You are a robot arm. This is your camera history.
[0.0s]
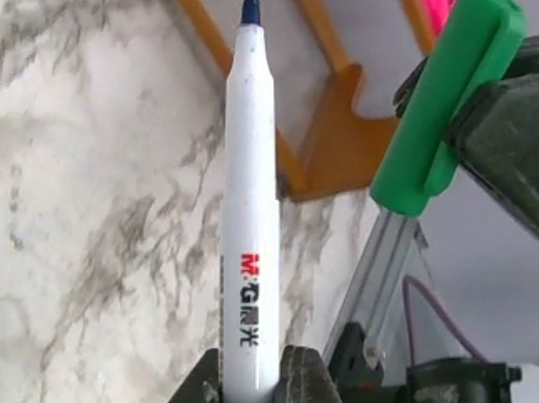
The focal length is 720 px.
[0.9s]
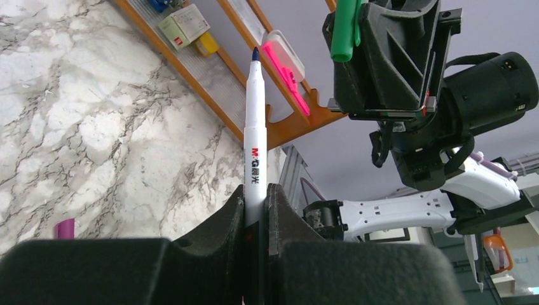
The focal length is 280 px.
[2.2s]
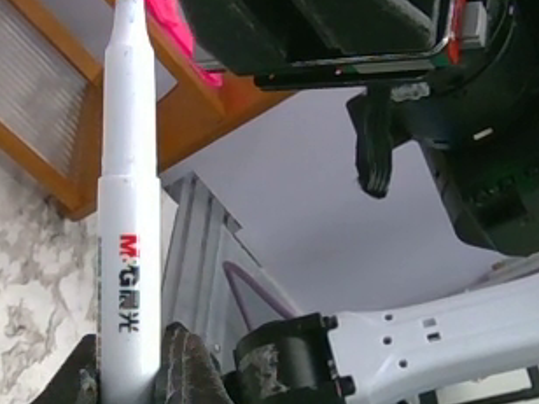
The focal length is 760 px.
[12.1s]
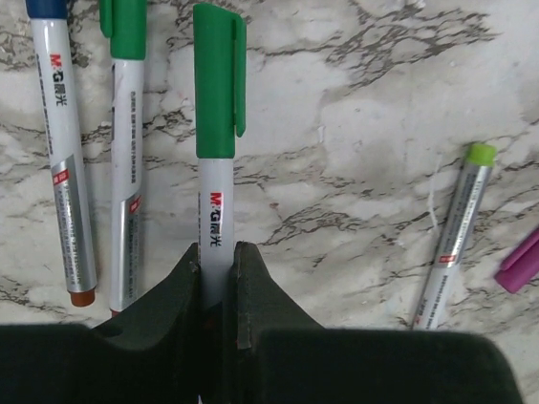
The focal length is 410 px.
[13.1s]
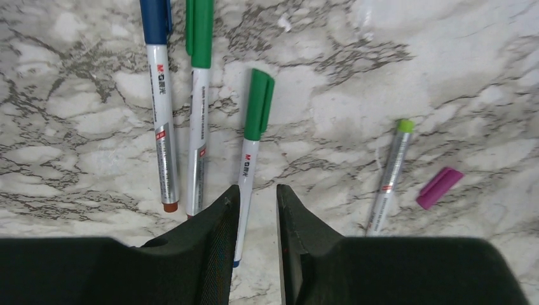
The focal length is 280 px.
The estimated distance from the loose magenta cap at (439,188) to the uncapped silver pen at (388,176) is 5.0 centimetres.
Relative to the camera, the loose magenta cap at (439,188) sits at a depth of 22.4 centimetres.
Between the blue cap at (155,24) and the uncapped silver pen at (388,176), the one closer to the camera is the blue cap.
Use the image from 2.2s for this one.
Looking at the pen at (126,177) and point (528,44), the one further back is point (528,44).
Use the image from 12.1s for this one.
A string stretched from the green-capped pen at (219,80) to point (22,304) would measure 11.8 centimetres.
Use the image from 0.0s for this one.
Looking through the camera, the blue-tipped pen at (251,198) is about 12.0 centimetres away.
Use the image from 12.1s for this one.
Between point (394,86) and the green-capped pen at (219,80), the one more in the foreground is the green-capped pen at (219,80).
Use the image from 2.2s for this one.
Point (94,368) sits 11.5 centimetres from the camera.
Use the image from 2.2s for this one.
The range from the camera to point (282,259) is 88.7 centimetres.
